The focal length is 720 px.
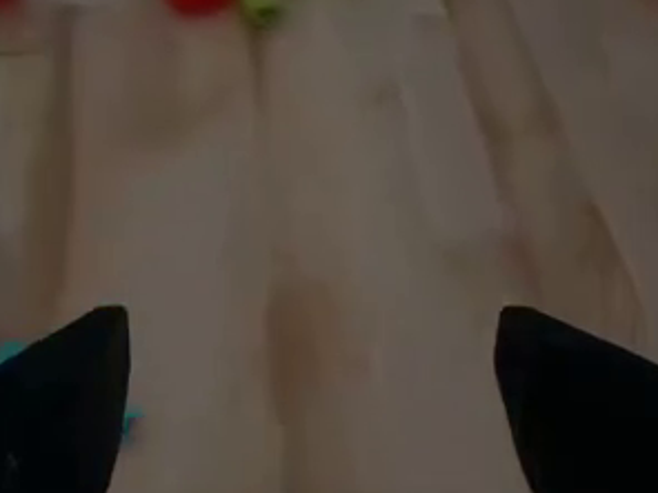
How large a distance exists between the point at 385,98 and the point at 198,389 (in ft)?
0.73

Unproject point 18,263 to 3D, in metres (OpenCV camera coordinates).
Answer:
(-0.172, 0.009, 0.385)

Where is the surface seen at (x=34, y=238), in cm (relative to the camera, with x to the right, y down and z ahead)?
(-16.7, -0.4, 39.4)

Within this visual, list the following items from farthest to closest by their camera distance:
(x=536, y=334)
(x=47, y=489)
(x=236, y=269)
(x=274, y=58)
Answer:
(x=274, y=58), (x=236, y=269), (x=536, y=334), (x=47, y=489)

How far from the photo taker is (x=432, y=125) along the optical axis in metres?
0.45

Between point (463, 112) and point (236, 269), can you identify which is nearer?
point (236, 269)

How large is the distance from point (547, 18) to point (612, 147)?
0.12 meters

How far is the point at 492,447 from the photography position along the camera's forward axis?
33.5 centimetres

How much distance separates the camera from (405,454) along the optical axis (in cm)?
33.2

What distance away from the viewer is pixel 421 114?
17.80 inches

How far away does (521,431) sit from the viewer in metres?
0.10

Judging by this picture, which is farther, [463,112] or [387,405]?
[463,112]

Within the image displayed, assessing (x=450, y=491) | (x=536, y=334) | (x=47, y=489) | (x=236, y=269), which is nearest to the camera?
(x=47, y=489)

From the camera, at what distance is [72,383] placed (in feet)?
0.26

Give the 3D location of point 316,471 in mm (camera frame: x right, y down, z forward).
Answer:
(-6, 101, 326)

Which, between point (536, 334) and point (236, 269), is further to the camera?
point (236, 269)

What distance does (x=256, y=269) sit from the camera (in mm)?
386

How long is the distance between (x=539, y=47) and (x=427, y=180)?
0.463 feet

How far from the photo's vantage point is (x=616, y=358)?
0.297 feet

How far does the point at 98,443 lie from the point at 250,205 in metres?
0.33

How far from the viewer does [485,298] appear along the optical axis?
379 millimetres

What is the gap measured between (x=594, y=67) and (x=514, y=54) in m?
0.05

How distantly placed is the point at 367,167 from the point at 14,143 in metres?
0.22
